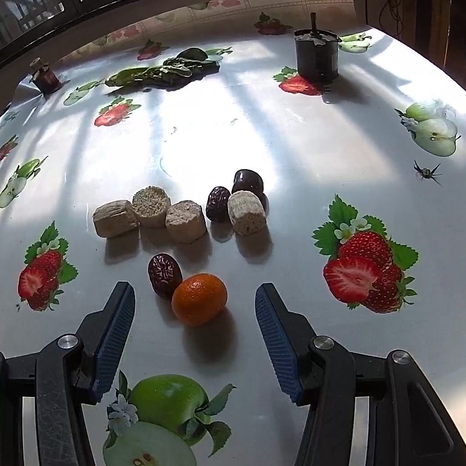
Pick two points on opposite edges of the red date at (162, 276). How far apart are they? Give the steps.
True size: about 2.1 cm
Edges: (150, 281), (181, 271)
Size in pixels = sqrt((181 - 150)^2 + (281 - 271)^2) = 33 px
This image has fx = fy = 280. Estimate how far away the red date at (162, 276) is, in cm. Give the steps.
Depth = focal length * true size / size in pixels = 280 * 2.1 / 33 = 17.8 cm
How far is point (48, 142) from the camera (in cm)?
38.7
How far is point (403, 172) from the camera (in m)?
0.187
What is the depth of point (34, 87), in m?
0.611
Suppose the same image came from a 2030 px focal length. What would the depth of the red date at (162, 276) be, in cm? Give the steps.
Depth = focal length * true size / size in pixels = 2030 * 2.1 / 33 = 129.2 cm
